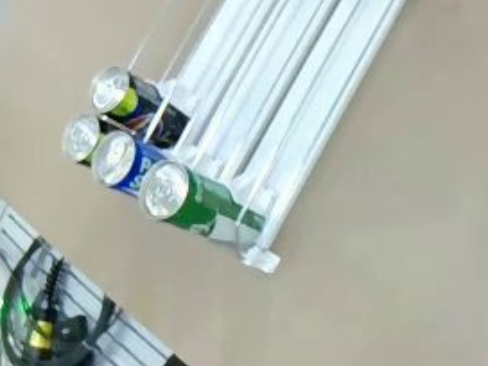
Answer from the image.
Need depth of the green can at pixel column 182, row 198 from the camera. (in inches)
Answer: 20.6 inches
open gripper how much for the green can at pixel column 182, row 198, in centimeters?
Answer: 4.6 centimeters
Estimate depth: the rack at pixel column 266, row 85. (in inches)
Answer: 26.6 inches
